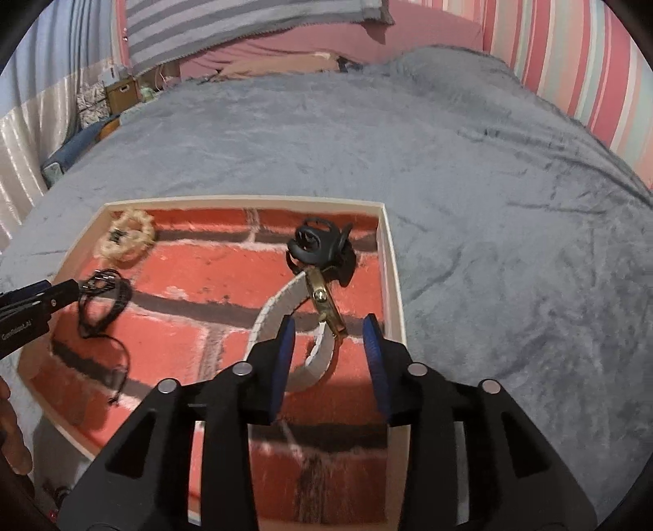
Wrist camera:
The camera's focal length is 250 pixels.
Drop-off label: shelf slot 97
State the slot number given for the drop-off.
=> Slot 97
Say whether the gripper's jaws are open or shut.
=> The gripper's jaws are open.
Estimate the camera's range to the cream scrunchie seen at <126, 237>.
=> 19.4 cm
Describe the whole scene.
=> A shallow tray with a red brick pattern sits on a bed with a grey cover, holding a few small items such as a cream ring-shaped band and a dark cord. Two black gripper jaws reach in from the bottom of the view. Pillows, striped fabric and a curtain are in the background.
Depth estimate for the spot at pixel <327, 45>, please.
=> 108.1 cm
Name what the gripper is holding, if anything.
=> Nothing
